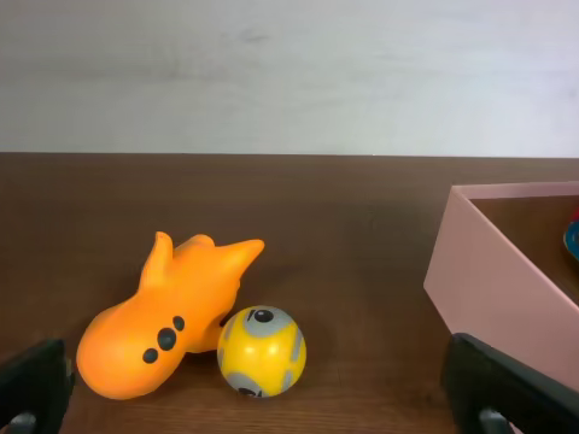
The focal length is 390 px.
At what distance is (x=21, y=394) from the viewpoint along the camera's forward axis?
7.2 centimetres

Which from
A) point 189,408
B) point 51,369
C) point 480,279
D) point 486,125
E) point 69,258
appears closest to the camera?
point 51,369

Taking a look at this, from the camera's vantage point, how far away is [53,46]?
1.729 feet

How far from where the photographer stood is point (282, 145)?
614 millimetres

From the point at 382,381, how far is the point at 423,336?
5.8 cm

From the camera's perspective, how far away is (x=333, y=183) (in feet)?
1.761

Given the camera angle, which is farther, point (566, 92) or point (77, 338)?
point (566, 92)

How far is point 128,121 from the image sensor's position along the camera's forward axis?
585 mm

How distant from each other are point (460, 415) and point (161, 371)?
0.196 metres

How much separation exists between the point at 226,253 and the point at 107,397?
12.6 cm

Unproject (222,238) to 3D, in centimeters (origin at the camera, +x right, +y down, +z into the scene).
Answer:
(-7.3, 2.3, 41.8)

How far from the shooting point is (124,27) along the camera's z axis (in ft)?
1.700

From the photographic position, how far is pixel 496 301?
25.7cm

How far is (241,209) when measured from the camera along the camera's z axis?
47.2 cm

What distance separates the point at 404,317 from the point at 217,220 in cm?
22.8

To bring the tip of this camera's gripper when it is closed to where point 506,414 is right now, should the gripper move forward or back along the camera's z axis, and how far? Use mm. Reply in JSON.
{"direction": "back", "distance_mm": 19}

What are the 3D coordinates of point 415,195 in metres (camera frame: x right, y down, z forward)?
(0.160, -0.027, 0.513)

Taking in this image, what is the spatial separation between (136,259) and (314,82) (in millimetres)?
352

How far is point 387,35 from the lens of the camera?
0.536m

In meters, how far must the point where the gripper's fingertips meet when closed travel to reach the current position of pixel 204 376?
0.201

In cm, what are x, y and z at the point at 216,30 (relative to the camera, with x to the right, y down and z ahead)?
(-10.0, -25.3, 52.5)

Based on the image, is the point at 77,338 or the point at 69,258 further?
the point at 69,258

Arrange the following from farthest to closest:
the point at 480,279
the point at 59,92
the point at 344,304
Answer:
the point at 59,92, the point at 344,304, the point at 480,279

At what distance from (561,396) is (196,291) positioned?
0.241 meters

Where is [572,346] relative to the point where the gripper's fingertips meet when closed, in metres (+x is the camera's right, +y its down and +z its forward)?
(0.146, 0.030, 0.105)

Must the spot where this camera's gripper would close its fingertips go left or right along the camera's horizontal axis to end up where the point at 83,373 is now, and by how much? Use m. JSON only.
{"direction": "left", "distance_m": 0.117}
